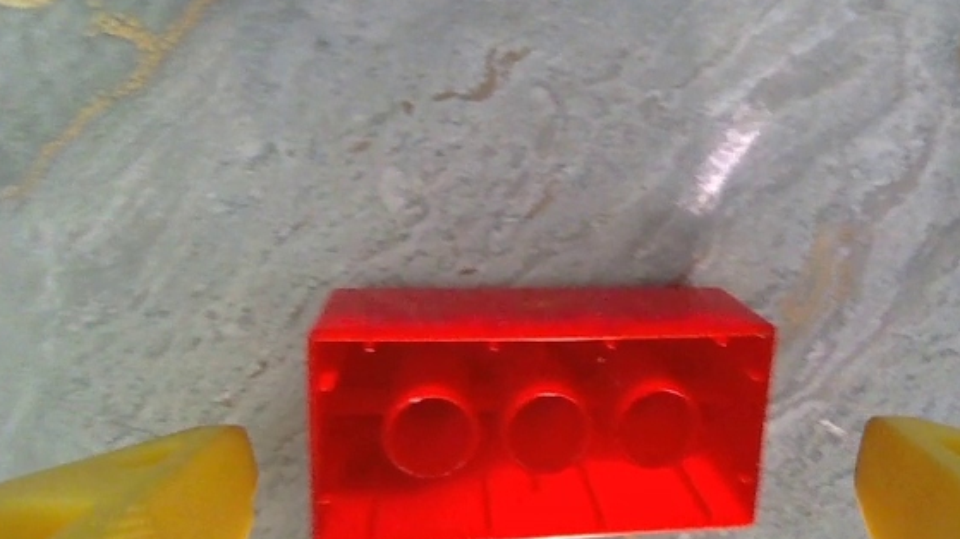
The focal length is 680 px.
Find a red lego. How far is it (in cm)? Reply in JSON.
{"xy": [581, 411], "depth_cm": 9.5}
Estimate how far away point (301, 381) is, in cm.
11.0
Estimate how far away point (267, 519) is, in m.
0.113
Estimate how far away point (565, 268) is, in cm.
11.3
